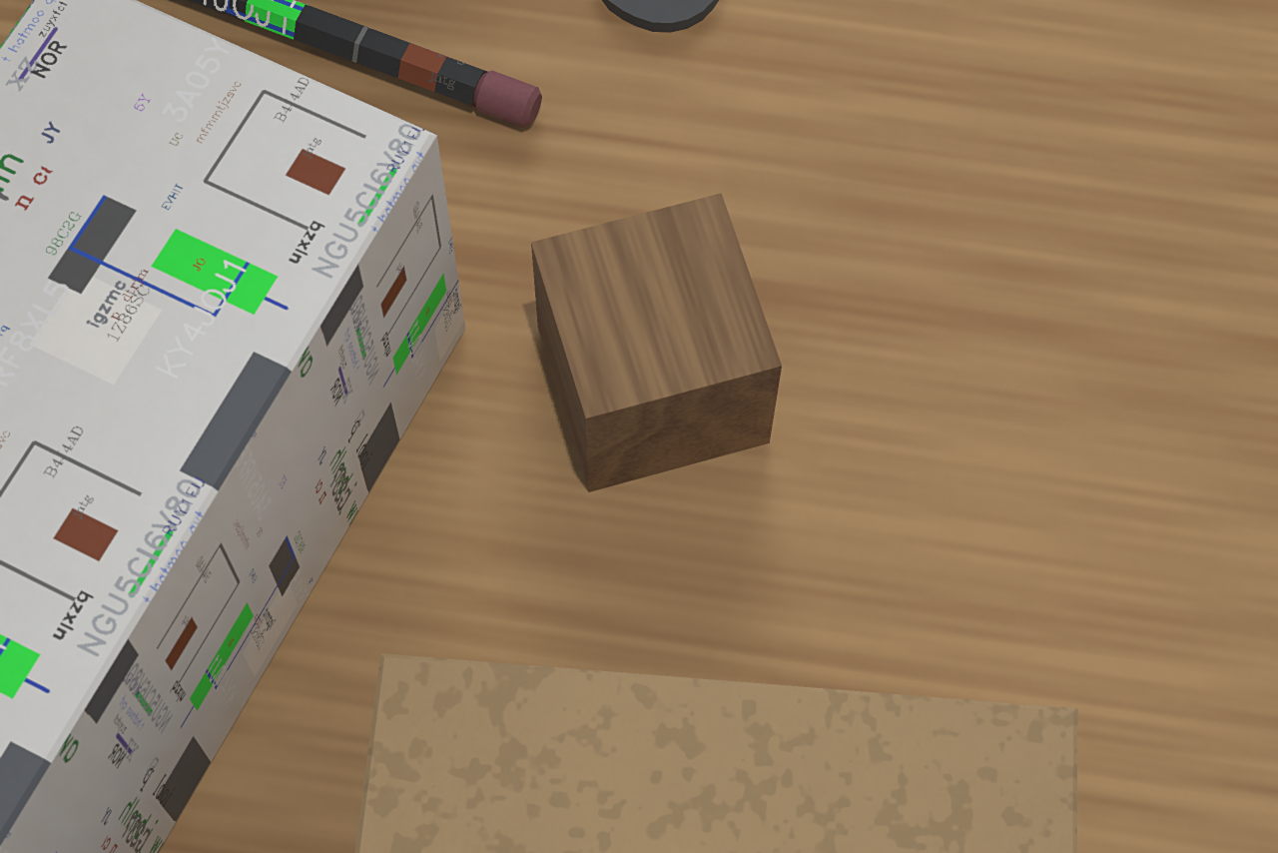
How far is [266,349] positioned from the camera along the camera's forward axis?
1.074 feet

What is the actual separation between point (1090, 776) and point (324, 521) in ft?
0.441

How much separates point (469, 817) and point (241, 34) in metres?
0.170

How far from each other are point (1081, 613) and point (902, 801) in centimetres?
6.5

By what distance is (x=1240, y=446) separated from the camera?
0.398 metres

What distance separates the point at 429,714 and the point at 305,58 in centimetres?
14.5

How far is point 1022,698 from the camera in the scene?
0.380m

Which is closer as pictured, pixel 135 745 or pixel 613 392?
pixel 135 745

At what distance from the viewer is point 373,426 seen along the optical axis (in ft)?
1.240

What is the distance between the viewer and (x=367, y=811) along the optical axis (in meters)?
0.337

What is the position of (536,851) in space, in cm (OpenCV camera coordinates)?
(-1.5, 6.3, 33.5)

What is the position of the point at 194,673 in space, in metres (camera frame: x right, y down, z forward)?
(-0.068, 0.038, 0.345)

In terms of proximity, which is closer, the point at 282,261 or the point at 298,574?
the point at 282,261

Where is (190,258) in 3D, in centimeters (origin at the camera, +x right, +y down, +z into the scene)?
(-6.6, -2.5, 33.3)

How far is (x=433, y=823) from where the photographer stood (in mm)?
336

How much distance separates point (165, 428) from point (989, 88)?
0.595 ft

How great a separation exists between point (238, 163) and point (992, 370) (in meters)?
0.143

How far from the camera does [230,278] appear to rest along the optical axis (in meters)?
0.332

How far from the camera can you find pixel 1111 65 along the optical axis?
42.8 cm

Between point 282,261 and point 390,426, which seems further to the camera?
point 390,426

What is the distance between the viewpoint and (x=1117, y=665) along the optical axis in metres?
0.383
